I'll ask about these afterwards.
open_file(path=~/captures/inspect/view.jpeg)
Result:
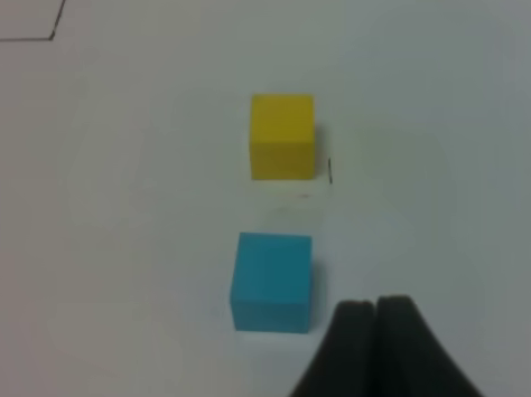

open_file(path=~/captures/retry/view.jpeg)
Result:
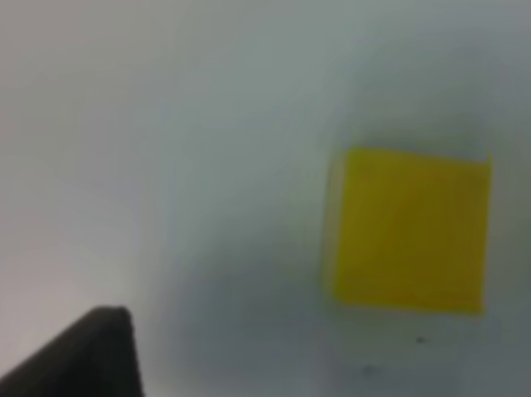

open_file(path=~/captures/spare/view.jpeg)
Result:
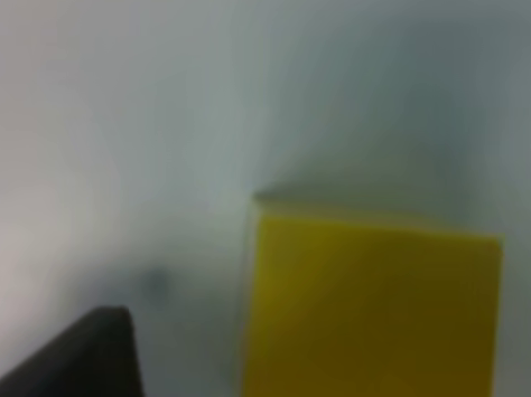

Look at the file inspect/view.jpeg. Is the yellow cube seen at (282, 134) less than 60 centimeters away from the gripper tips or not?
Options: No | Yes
Yes
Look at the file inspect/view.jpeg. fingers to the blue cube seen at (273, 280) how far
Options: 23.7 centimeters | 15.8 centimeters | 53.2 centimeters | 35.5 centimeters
23.7 centimeters
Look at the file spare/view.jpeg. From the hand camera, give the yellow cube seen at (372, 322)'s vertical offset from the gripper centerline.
Up: 1.5 centimeters.
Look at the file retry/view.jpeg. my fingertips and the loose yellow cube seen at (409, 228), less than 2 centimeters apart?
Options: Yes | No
No
